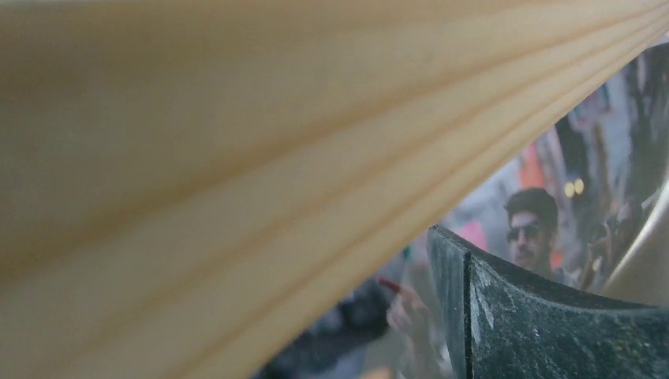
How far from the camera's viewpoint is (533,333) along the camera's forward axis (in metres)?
0.07

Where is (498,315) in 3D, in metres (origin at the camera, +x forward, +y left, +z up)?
(0.083, -0.039, -0.029)

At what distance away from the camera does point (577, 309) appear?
56mm

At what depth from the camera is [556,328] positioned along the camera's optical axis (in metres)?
0.06

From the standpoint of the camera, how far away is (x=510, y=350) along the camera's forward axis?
77 mm

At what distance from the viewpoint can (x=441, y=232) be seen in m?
0.13

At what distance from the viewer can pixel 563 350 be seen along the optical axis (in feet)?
0.20

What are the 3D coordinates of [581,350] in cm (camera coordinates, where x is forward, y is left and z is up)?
(5.6, -4.0, -2.6)

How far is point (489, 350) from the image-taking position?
89 millimetres

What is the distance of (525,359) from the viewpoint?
0.07 meters

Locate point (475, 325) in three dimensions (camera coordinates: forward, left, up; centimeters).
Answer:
(9.8, -3.8, -3.7)

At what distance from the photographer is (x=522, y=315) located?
0.236 ft
